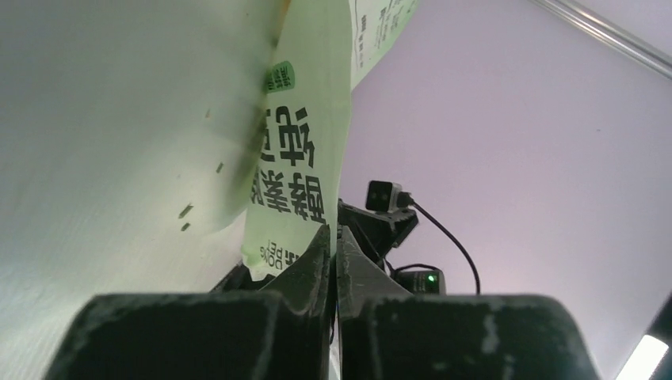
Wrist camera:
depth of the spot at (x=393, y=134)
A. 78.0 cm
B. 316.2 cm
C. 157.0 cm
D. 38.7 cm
A
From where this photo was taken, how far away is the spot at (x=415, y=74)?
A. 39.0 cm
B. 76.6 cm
B
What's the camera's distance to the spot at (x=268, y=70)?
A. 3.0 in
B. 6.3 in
B
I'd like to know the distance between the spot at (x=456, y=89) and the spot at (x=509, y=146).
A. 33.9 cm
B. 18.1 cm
B
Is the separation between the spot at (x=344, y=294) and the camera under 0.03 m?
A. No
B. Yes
A
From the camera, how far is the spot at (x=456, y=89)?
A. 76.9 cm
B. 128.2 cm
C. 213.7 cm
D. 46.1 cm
A
